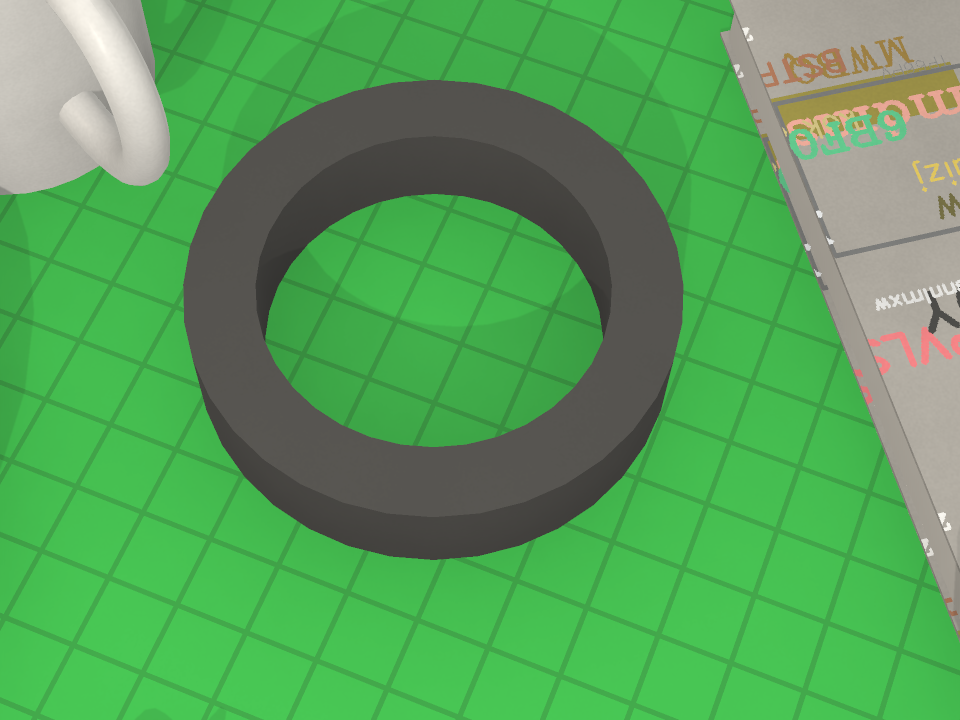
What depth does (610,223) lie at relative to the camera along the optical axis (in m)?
0.391

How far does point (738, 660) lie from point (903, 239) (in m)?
0.102

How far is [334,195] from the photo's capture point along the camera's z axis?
0.408 metres

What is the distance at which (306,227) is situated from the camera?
409 mm

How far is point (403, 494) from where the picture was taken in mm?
361

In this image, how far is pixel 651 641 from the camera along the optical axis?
373 mm

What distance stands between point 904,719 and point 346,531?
12.1 cm

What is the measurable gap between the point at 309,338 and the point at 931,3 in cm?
16.9

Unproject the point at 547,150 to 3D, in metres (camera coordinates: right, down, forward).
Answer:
(0.015, -0.047, 0.400)

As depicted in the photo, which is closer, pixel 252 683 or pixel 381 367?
pixel 252 683

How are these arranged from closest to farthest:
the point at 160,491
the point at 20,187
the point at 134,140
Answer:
the point at 134,140 → the point at 160,491 → the point at 20,187

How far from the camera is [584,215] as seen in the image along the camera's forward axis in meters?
0.395

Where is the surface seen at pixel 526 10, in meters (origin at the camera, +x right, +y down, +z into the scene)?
(0.012, -0.087, 0.447)

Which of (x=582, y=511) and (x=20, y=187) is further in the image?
(x=20, y=187)

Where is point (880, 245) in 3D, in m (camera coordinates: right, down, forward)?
(0.089, -0.025, 0.400)

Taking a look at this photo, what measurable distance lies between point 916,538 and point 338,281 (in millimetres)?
140

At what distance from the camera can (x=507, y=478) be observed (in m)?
0.364

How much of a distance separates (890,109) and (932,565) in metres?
0.108

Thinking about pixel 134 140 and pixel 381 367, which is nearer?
pixel 134 140

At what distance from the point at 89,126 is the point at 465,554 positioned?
0.126 meters

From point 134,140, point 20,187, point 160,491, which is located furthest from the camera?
point 20,187

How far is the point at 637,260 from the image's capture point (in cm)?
38.7

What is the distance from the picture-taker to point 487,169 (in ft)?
1.344
